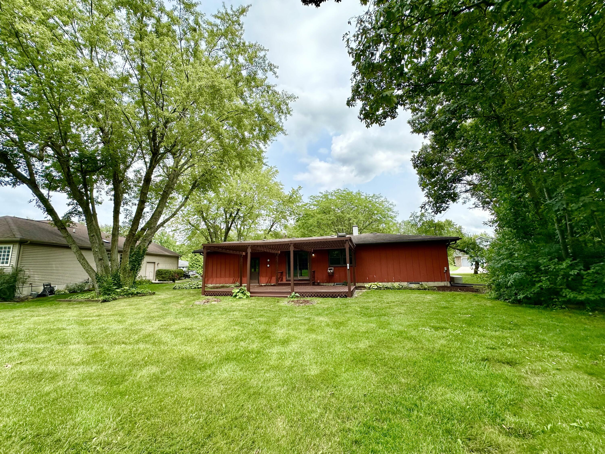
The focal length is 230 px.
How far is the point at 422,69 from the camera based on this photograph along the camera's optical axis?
195 inches

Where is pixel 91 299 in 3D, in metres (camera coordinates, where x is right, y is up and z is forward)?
(-9.05, -3.12, 9.70)

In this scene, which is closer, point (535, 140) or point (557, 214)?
point (535, 140)

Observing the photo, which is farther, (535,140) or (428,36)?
(535,140)

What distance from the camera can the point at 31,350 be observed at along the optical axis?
3850 millimetres

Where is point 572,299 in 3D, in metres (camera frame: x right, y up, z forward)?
(7.24, -1.95, 6.07)

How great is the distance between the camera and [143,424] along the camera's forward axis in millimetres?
2061

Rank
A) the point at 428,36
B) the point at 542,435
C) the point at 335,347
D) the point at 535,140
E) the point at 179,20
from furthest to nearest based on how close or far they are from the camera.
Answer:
the point at 179,20, the point at 535,140, the point at 335,347, the point at 428,36, the point at 542,435

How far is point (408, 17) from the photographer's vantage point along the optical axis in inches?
98.2

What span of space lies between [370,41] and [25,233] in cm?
1765

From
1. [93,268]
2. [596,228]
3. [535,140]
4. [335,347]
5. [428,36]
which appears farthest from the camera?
[93,268]

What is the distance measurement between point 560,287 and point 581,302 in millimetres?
763

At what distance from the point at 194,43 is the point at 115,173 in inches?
310

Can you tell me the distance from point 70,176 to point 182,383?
39.8 feet

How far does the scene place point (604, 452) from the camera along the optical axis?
66.4 inches

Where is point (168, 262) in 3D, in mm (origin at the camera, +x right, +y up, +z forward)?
(-13761, -3619, 23281)

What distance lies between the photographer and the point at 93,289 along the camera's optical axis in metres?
13.6

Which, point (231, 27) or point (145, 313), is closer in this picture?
point (145, 313)

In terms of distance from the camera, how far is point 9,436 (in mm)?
1914

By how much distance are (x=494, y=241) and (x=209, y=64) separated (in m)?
15.1

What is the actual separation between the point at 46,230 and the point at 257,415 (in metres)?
18.7

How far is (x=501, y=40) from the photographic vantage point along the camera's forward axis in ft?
16.3

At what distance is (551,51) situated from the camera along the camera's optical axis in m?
4.62
